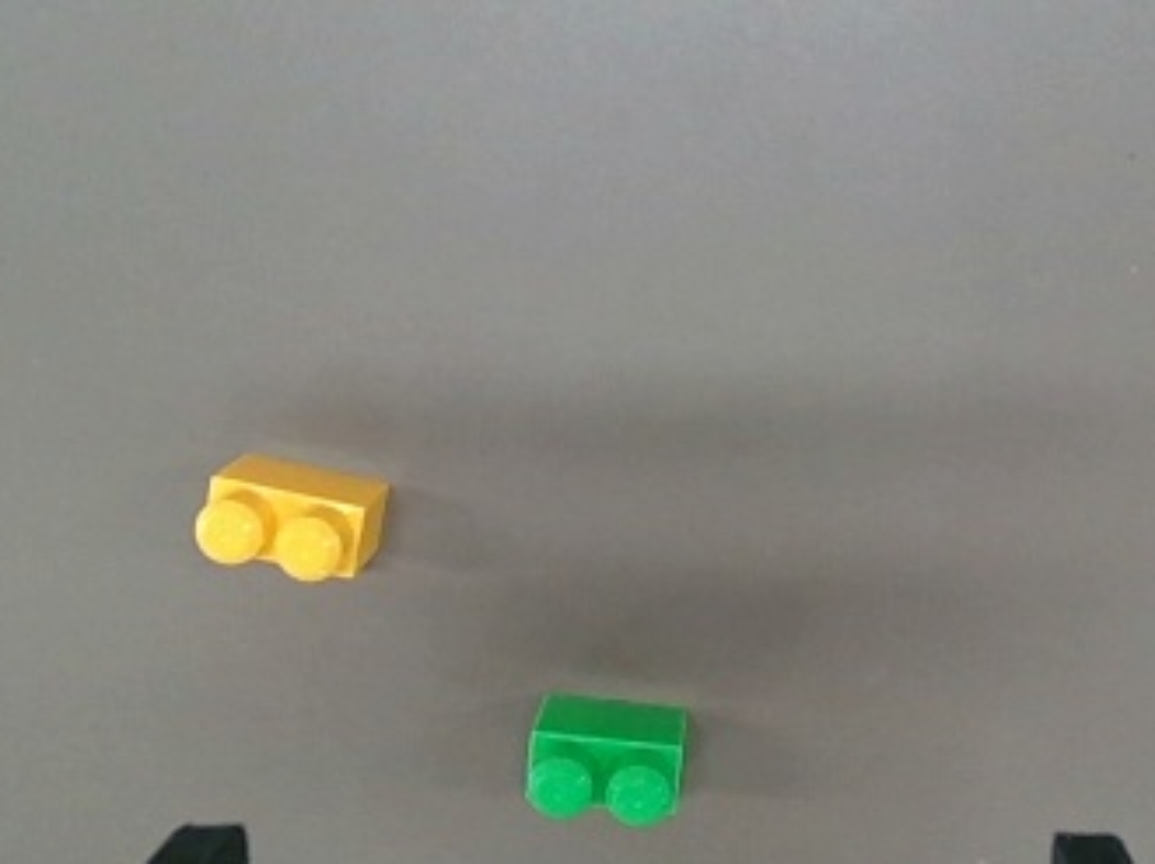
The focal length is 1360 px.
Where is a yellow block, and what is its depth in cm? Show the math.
Pixel: (306, 519)
Edges: (207, 502), (379, 537)
Apparent span = sqrt((379 - 207)^2 + (537 - 502)^2) = 176 px
True span ≈ 6.7 cm
Depth = focal length * true span / apparent span = 1360 * 6.7 / 176 = 51.8 cm
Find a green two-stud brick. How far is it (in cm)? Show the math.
Pixel: (603, 753)
Edges: (528, 753), (681, 770)
Apparent span = sqrt((681 - 528)^2 + (770 - 753)^2) = 154 px
True span ≈ 6.3 cm
Depth = focal length * true span / apparent span = 1360 * 6.3 / 154 = 55.6 cm
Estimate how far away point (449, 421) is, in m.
0.570
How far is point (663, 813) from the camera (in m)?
0.546
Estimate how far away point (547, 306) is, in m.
0.561
